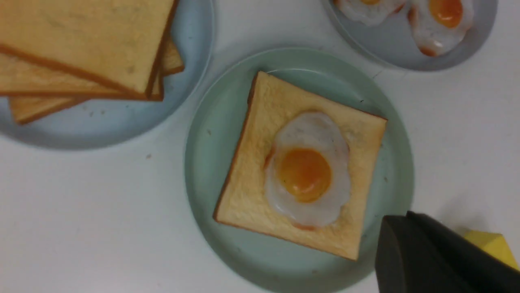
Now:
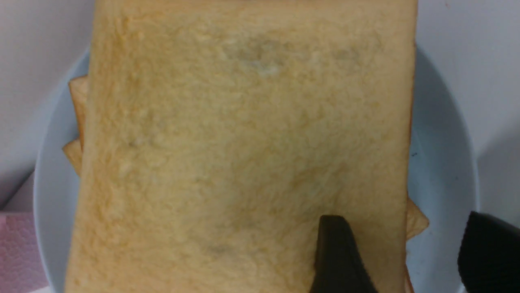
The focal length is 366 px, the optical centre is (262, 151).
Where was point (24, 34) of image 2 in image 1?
out of view
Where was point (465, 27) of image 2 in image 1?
out of view
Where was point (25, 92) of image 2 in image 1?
out of view
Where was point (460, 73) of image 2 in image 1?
[228, 20]
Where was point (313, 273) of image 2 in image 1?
on the gripper
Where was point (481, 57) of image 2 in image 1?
[241, 16]
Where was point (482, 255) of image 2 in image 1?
on the gripper
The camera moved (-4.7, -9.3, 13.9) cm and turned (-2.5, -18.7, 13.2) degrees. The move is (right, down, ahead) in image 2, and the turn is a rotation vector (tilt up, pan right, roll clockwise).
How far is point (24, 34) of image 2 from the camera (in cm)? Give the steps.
In image 1: out of view, so can't triangulate
Estimated depth ≈ 16.2 cm
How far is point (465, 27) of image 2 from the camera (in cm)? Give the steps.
In image 1: out of view, so can't triangulate
Estimated depth ≈ 17.9 cm
